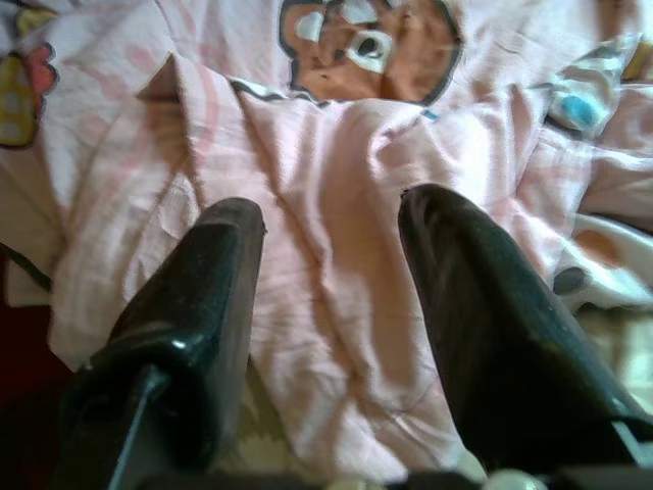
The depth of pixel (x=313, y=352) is 21.0 cm.
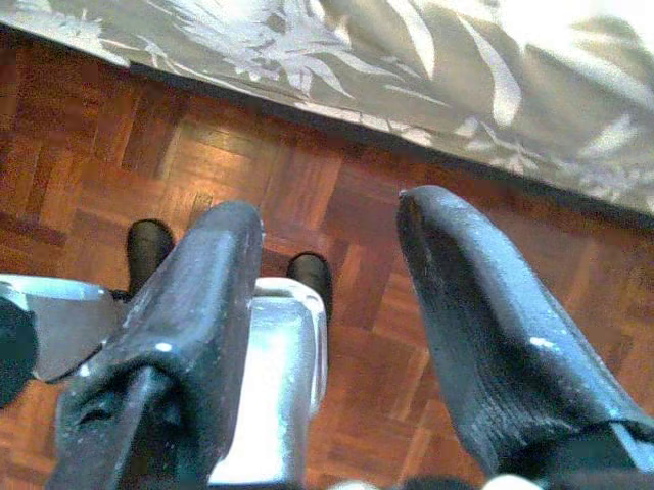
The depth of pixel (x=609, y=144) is 36.4 cm.
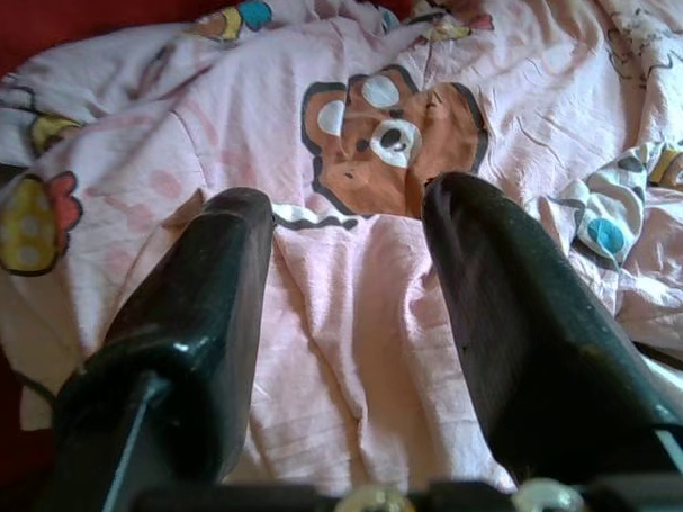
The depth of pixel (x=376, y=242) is 31.4 cm.
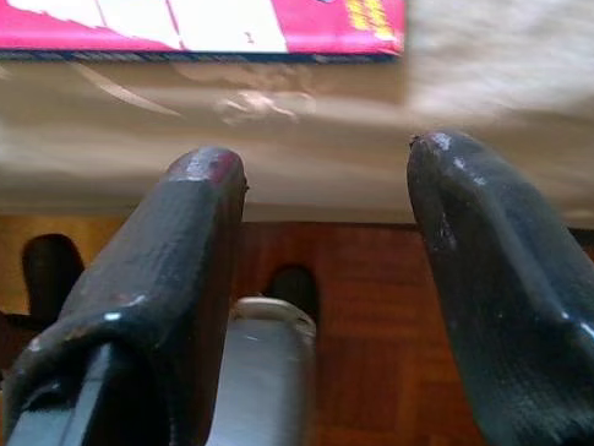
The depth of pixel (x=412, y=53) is 20.7 cm.
